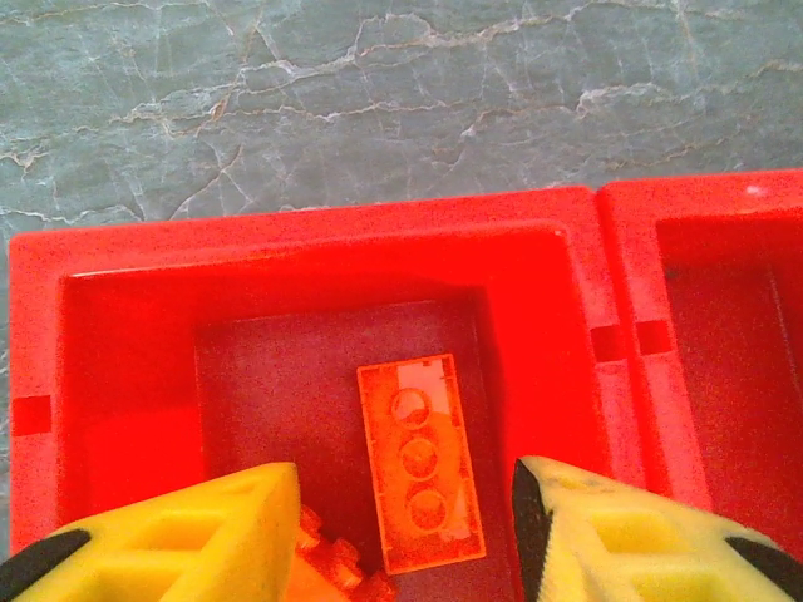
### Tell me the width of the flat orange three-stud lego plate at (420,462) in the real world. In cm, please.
About 3.1 centimetres across.

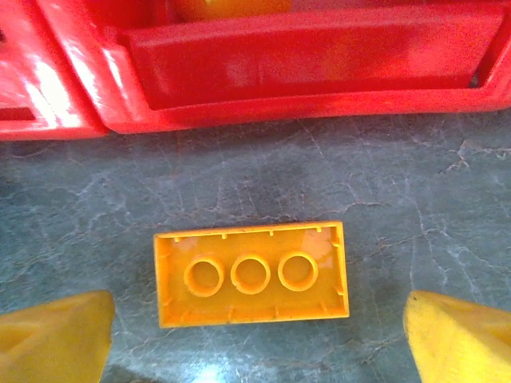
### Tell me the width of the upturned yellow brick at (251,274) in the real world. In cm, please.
About 3.2 centimetres across.

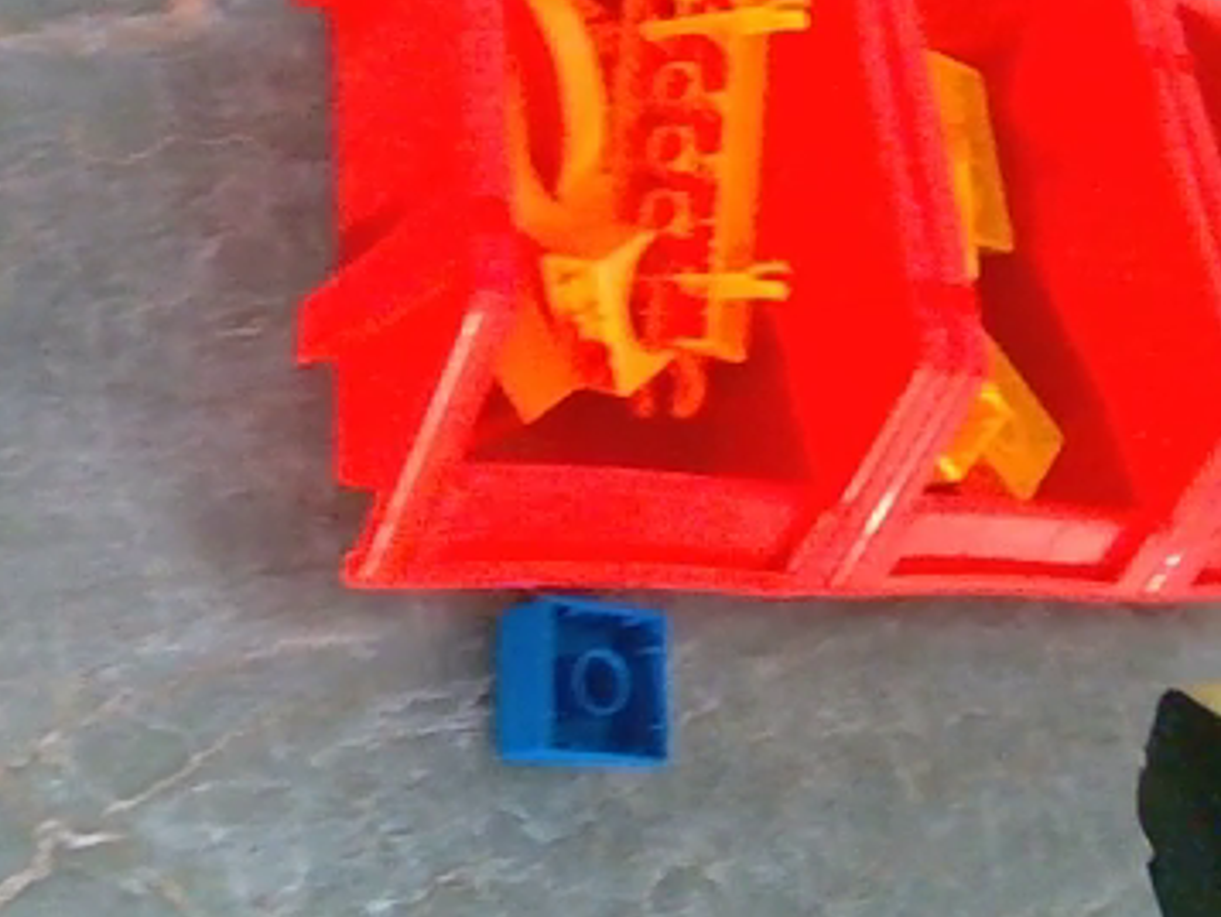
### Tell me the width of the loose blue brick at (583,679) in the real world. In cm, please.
About 3.7 centimetres across.

